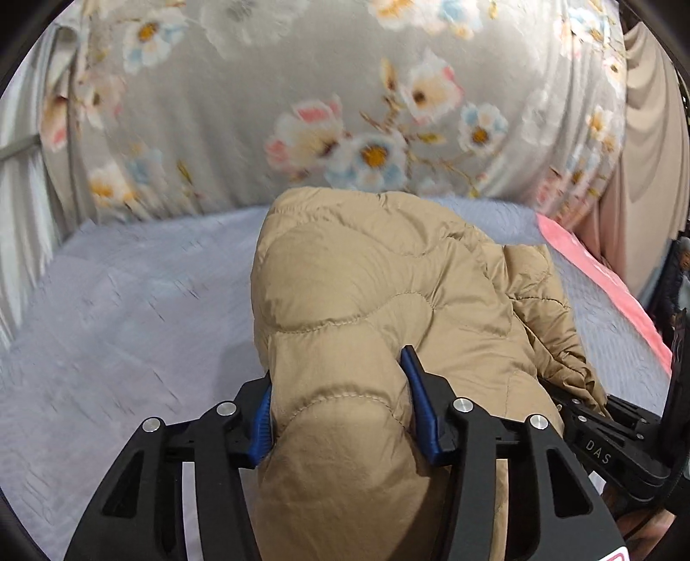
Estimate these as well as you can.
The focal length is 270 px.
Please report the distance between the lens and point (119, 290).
0.389 m
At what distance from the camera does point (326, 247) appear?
0.132 m
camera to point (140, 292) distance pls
0.404 m
